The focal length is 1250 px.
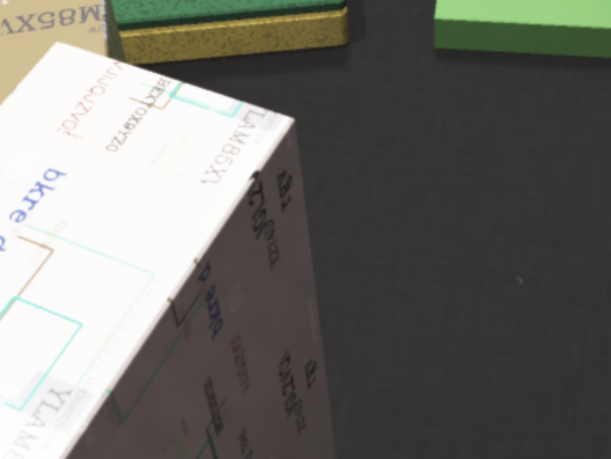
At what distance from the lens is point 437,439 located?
39.9 centimetres

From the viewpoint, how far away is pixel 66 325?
236 millimetres

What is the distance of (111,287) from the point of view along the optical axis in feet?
0.790

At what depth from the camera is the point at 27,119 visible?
0.270 metres

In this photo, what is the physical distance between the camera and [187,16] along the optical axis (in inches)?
19.40

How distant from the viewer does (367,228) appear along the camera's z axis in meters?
0.453

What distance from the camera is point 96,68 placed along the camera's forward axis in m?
0.278

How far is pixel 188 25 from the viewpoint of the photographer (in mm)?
498

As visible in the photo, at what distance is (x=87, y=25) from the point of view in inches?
16.20
